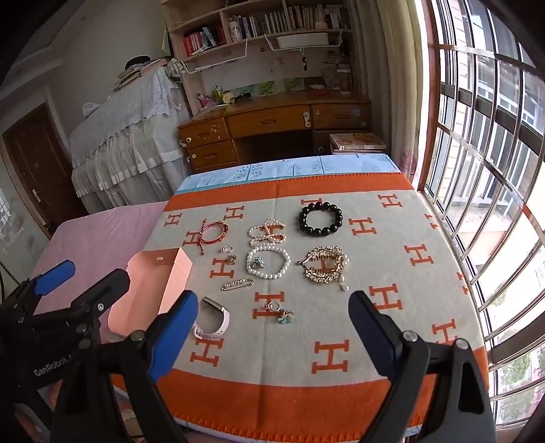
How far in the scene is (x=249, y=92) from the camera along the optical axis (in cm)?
135.8

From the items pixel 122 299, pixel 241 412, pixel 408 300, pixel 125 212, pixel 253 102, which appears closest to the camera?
pixel 241 412

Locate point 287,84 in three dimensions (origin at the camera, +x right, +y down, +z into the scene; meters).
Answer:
(0.112, -1.149, 1.293)

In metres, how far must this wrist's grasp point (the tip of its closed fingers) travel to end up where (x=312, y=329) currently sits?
0.165

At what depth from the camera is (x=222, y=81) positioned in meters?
1.293

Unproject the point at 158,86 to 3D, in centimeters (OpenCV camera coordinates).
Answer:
(-78.0, -100.8, 98.1)

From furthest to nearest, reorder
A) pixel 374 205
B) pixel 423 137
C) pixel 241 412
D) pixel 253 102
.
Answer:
pixel 253 102 → pixel 423 137 → pixel 374 205 → pixel 241 412

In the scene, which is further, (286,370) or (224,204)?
(224,204)

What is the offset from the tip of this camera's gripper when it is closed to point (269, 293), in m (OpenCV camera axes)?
(-0.007, 0.053, 0.180)

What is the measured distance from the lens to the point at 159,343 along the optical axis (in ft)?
0.216

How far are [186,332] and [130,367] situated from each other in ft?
0.132

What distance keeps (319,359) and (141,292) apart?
346mm

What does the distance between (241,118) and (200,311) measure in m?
1.104

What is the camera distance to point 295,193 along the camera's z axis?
0.470 meters

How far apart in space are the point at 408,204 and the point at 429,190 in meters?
0.749

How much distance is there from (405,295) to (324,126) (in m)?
1.051

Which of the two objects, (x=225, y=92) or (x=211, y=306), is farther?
(x=225, y=92)

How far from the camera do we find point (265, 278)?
328 mm

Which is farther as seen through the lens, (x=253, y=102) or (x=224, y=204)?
(x=253, y=102)

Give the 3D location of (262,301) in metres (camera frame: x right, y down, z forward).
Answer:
(-0.017, 0.100, 0.300)

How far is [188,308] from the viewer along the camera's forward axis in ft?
0.314

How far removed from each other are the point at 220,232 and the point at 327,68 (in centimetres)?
140.8

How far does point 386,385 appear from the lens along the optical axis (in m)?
0.178

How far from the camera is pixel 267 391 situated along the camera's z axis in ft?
0.678

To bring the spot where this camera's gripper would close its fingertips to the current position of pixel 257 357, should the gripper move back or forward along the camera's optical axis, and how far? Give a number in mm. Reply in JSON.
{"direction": "forward", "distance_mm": 113}

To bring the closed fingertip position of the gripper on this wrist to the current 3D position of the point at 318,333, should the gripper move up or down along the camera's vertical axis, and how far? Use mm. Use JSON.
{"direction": "down", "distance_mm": 95}

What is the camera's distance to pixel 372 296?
0.883 feet
